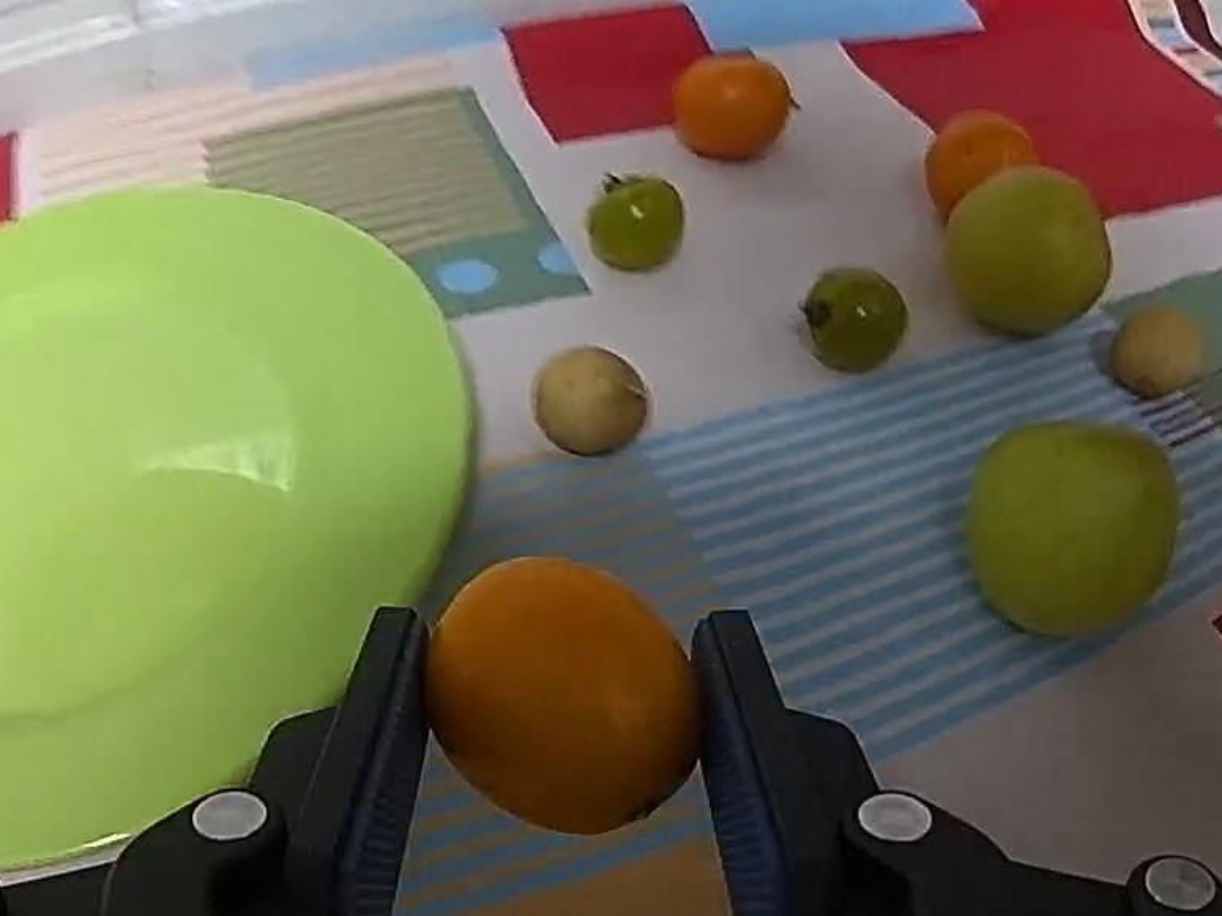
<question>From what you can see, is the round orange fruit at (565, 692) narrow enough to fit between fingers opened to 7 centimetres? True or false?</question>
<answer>True</answer>
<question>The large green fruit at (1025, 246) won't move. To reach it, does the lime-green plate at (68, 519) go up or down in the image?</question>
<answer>up</answer>
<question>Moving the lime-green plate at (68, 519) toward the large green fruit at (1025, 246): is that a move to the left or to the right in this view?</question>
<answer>right</answer>
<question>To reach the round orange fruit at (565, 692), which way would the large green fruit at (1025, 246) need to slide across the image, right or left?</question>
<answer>left</answer>
